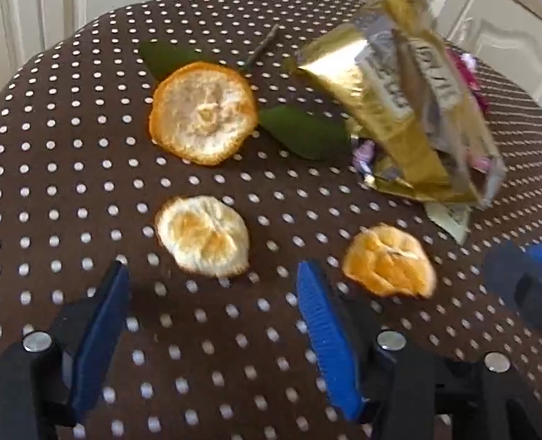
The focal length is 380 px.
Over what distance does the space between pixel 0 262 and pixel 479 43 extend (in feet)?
2.85

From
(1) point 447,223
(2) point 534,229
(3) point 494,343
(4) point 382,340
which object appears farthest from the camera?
(2) point 534,229

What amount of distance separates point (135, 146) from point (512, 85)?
0.41 meters

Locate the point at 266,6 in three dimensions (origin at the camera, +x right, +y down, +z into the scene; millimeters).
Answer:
(1, -168, 267)

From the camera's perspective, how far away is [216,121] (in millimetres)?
154

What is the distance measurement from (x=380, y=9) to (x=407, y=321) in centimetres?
14.3

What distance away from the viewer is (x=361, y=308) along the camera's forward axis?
9.9 centimetres

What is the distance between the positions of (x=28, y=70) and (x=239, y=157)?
0.427 feet

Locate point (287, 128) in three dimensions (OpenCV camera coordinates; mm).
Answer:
(8, -44, 181)

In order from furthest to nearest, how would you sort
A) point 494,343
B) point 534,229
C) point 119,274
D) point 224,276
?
1. point 534,229
2. point 494,343
3. point 224,276
4. point 119,274

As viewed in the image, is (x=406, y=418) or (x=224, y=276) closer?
(x=406, y=418)

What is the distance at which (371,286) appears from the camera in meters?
0.15

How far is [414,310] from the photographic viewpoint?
0.522 feet

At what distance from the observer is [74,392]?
6.4 cm

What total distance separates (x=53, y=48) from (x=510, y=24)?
2.751ft

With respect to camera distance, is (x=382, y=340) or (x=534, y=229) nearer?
(x=382, y=340)

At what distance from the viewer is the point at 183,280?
13.4 centimetres

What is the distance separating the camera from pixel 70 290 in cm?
11.8

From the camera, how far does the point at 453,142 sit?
15.6 centimetres

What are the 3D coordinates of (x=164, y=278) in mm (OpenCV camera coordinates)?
(-38, 22, 132)

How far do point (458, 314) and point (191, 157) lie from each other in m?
0.15

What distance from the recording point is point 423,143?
154 mm

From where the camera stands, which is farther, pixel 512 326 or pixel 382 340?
pixel 512 326
